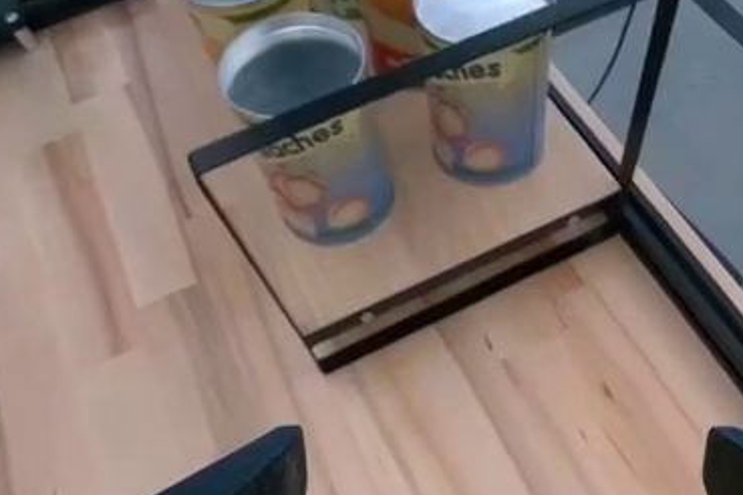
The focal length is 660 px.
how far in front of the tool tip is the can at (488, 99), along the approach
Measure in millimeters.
251
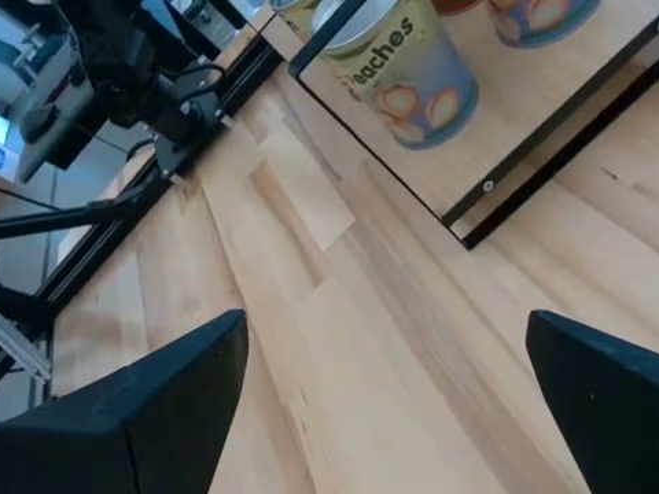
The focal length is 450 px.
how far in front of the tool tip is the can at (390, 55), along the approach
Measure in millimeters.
169
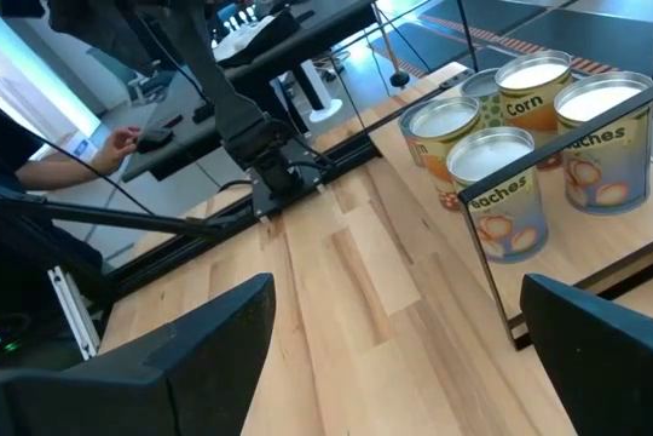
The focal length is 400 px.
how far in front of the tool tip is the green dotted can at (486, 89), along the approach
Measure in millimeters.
358
